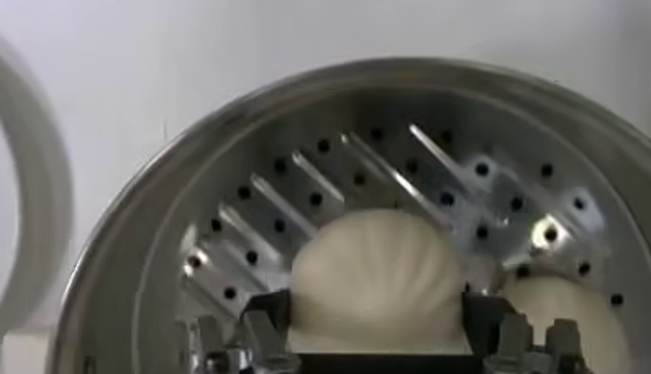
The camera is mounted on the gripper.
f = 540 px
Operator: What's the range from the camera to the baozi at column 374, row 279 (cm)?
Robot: 21.6 cm
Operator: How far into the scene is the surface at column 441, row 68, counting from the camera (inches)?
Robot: 7.8 in
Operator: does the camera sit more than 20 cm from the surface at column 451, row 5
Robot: yes
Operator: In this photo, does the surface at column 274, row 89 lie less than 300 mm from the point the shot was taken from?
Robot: yes
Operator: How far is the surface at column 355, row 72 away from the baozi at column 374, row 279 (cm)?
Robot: 8.2 cm
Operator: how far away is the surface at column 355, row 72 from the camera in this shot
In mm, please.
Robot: 203 mm
